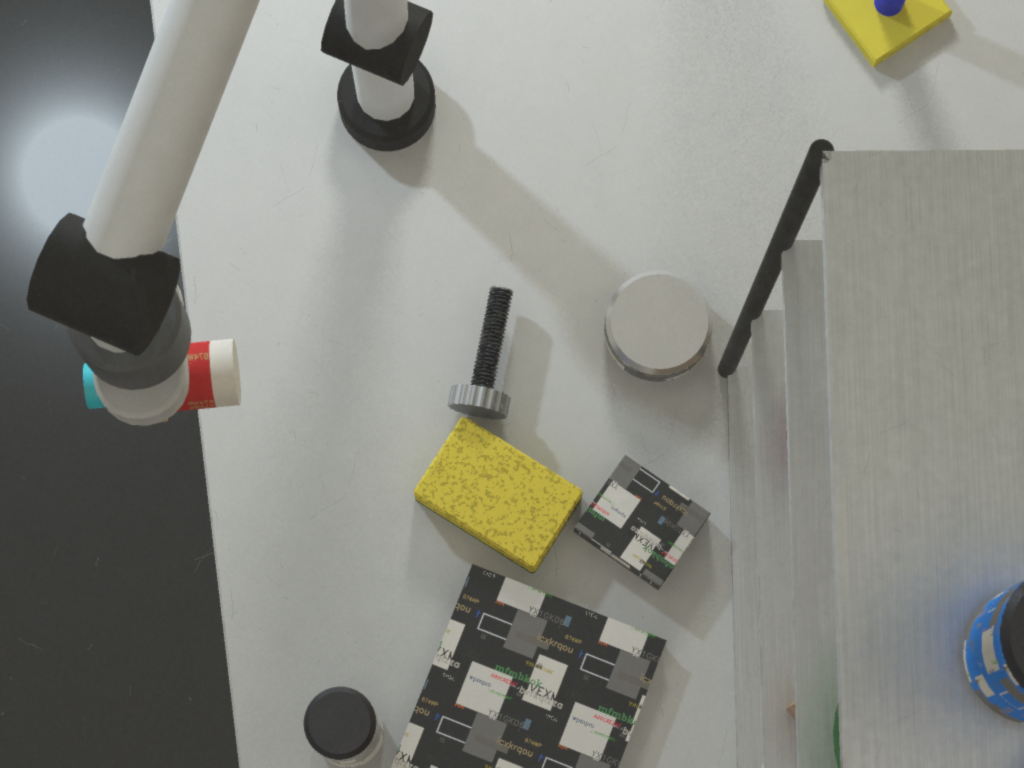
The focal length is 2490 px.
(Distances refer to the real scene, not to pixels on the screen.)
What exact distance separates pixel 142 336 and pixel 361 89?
1.961ft

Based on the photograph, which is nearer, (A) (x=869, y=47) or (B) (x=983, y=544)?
(B) (x=983, y=544)

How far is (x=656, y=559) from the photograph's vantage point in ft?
6.36

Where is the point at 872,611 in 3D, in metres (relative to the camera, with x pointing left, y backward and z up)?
(-0.196, -1.356, -0.124)

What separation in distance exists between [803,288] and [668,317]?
381 mm

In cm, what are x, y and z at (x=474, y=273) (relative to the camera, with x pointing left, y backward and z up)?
(3.0, -201.2, 8.9)

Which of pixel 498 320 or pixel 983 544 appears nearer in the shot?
pixel 983 544

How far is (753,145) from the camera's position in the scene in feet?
6.68

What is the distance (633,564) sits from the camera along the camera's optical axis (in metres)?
1.94

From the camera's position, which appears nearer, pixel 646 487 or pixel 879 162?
pixel 879 162

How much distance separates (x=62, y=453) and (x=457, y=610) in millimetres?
960

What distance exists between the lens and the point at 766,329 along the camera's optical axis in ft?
5.88

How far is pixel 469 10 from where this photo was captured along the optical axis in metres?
2.06

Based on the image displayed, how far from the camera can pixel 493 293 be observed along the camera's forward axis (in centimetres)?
198.0

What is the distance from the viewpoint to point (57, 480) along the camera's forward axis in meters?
2.77

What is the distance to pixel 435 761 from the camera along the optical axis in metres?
1.92

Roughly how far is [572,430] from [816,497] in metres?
0.45

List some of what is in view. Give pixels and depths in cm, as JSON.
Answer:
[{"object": "can", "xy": [658, 326], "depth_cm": 196.9}, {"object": "bolt", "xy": [486, 364], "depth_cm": 196.5}]
